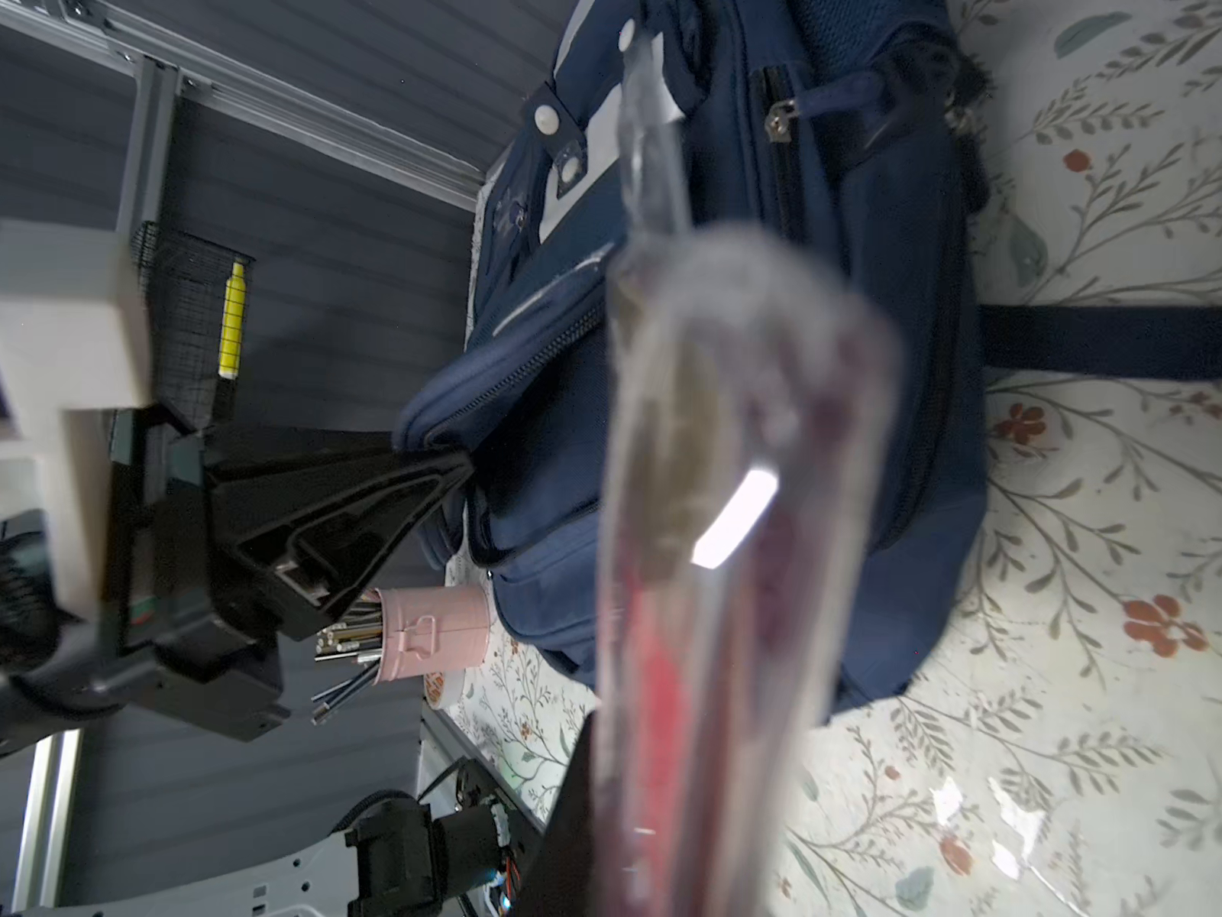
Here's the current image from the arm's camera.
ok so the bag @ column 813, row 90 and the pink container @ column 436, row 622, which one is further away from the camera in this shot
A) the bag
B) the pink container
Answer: B
